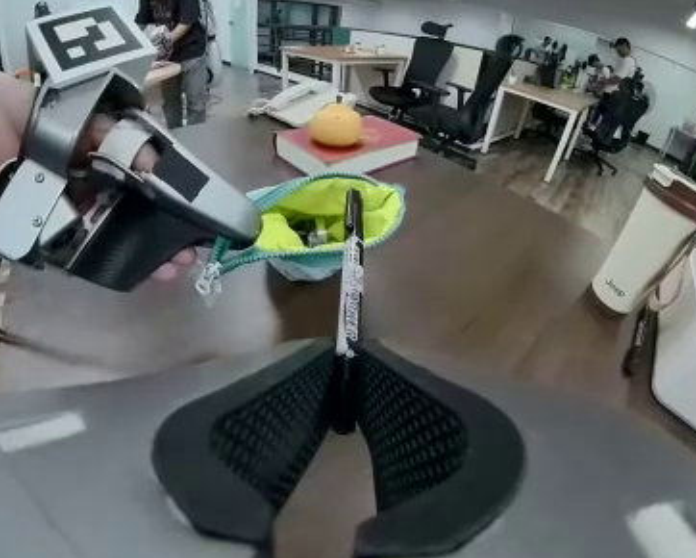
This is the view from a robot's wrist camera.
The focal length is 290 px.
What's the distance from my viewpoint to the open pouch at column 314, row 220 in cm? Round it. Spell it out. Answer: Twenty-two centimetres.
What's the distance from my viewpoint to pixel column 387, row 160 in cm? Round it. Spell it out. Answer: Fifty-four centimetres.
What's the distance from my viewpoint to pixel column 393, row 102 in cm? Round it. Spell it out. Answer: Two hundred twenty-seven centimetres.
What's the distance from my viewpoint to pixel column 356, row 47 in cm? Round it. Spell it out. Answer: Two hundred forty-three centimetres.
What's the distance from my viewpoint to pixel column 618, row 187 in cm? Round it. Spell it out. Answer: Two hundred forty-six centimetres.
